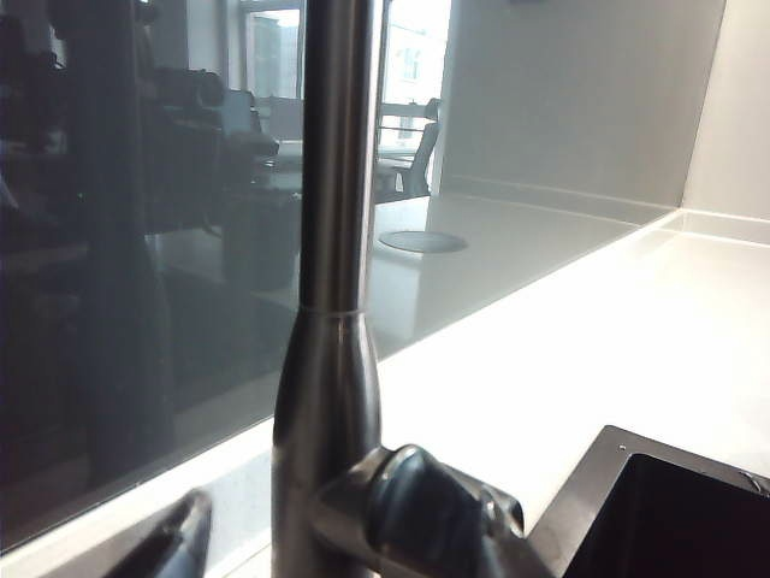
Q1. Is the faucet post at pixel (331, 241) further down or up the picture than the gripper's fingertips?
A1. up

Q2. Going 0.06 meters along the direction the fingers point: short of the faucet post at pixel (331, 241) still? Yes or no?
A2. yes

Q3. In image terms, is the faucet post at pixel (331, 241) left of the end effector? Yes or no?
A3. yes

